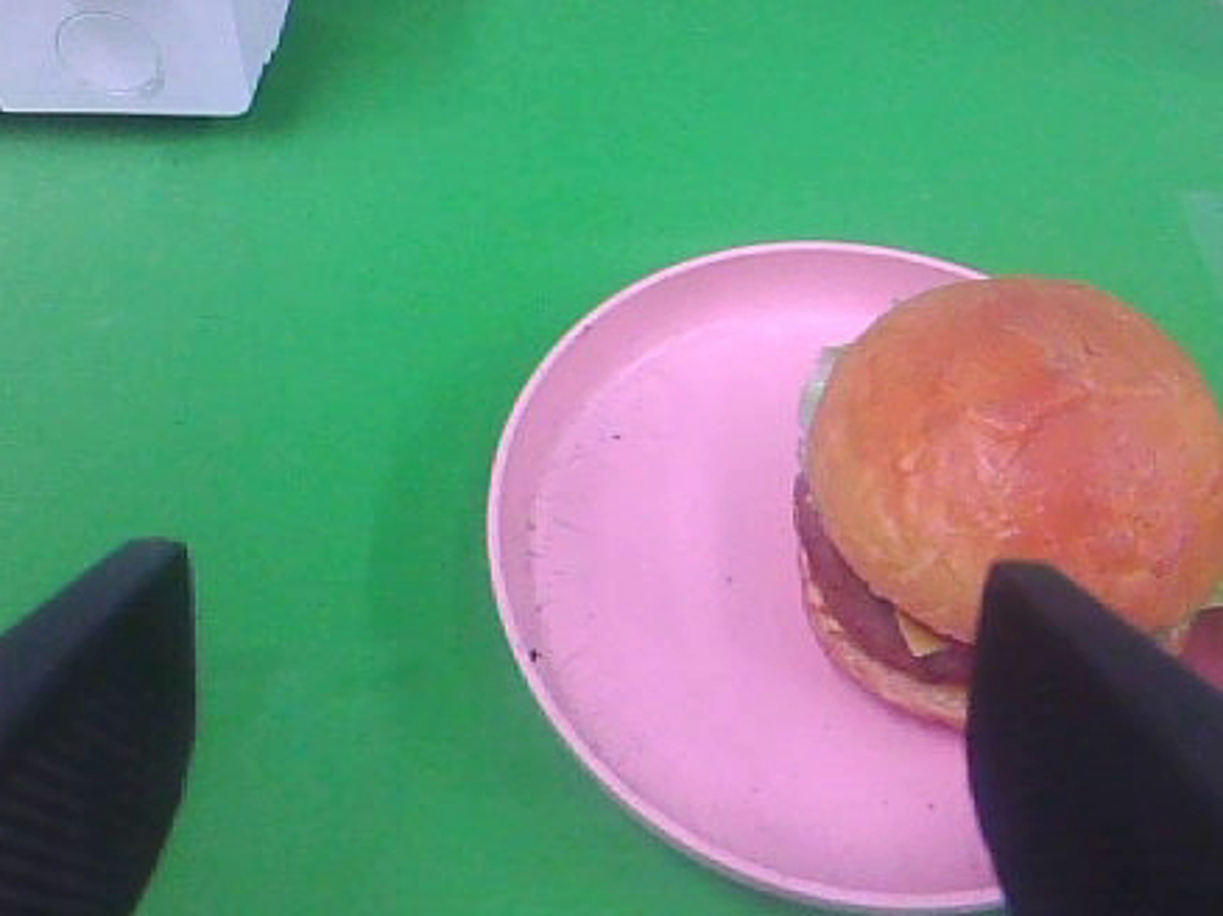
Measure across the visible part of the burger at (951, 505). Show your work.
Physical size ~ 10.9 cm
Endpoints: (803, 558), (1222, 411)
Apparent size = sqrt((1222 - 803)**2 + (558 - 411)**2) = 444 px
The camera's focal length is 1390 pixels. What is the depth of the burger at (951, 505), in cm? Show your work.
Distance from the camera = focal length * physical size / apparent size = 1390 * 10.9 / 444 = 34.1 cm
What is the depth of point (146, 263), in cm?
49.0
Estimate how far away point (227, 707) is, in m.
0.378
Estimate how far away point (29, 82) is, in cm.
50.3
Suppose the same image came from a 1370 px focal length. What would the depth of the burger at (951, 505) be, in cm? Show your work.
Distance from the camera = focal length * physical size / apparent size = 1370 * 10.9 / 444 = 33.6 cm
